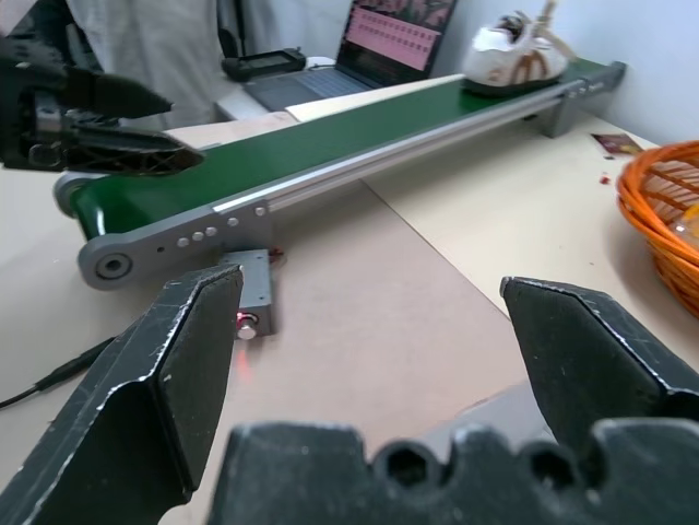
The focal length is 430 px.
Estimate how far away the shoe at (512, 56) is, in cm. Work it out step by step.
Real size ≈ 12.3 cm
Endpoints: (464, 74), (559, 39)
Size in pixels = √((559 - 464)² + (74 - 39)²) = 101 px
Distance = focal length · real size / size in pixels = 430 · 12.3 / 101 = 52.4 cm
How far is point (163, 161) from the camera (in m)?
0.29
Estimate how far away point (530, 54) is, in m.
0.48
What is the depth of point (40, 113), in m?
0.22
